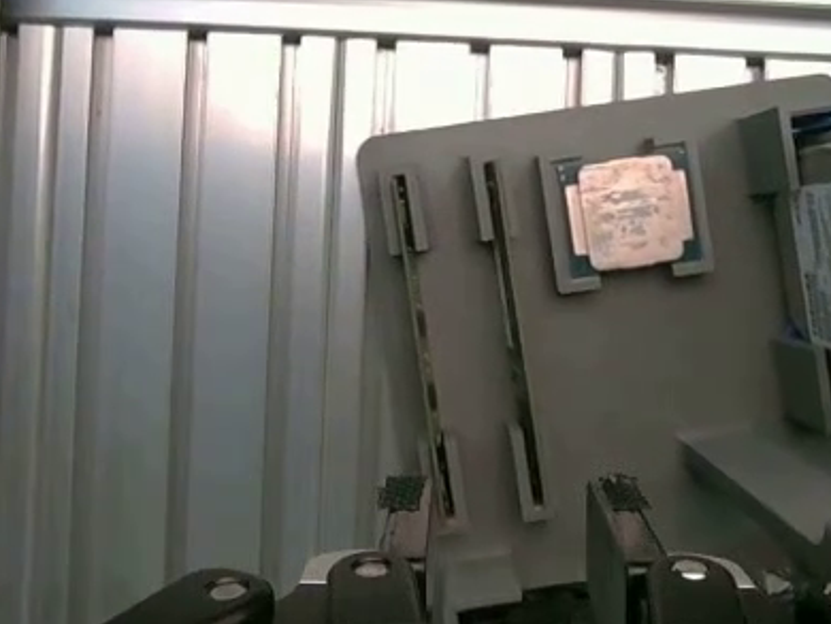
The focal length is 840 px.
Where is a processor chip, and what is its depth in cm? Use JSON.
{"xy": [636, 196], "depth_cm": 33.7}
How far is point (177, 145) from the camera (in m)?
0.354
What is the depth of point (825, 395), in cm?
31.4
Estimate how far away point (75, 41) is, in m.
0.354
